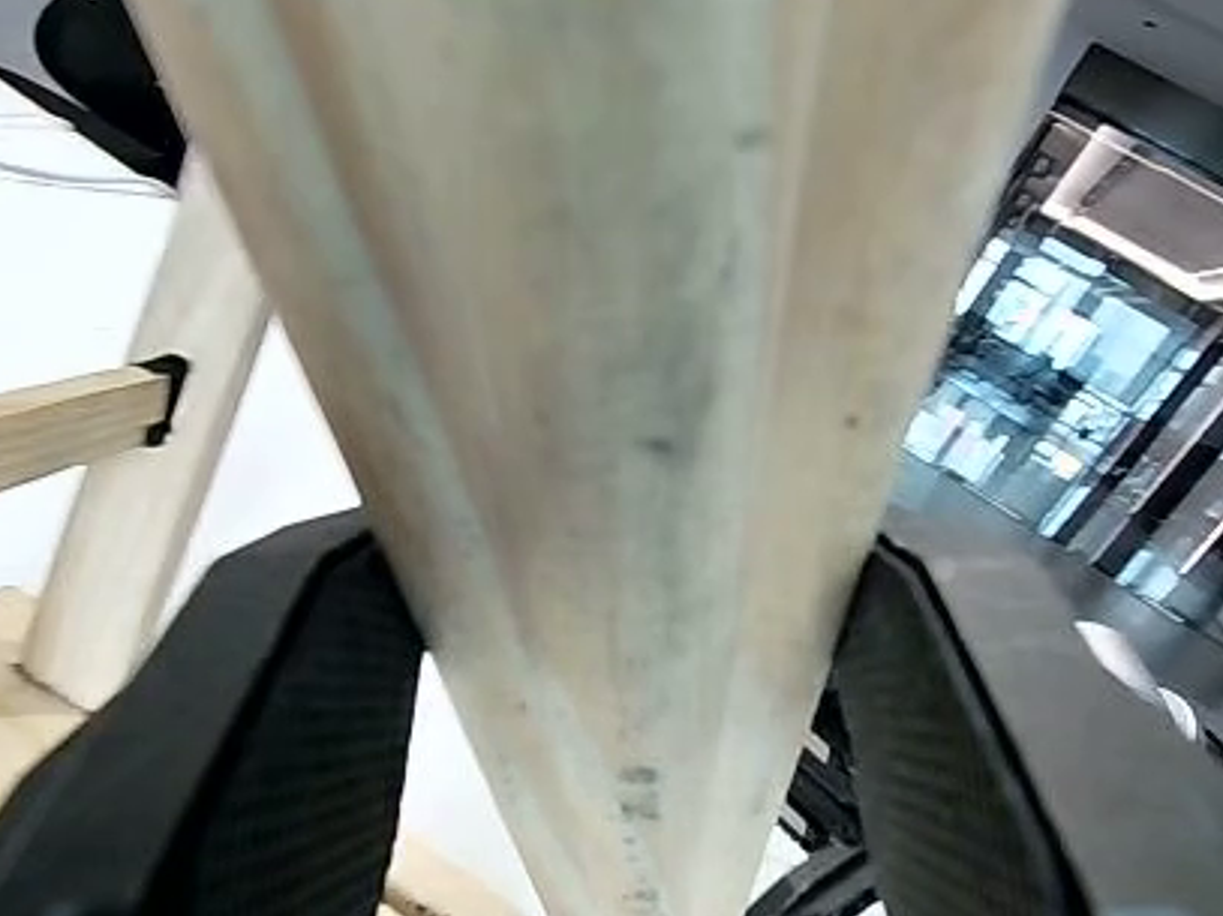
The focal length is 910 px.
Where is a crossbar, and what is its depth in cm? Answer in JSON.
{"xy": [13, 442], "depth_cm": 22.9}
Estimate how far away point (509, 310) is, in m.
0.06
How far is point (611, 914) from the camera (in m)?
0.12
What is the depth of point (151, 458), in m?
0.28
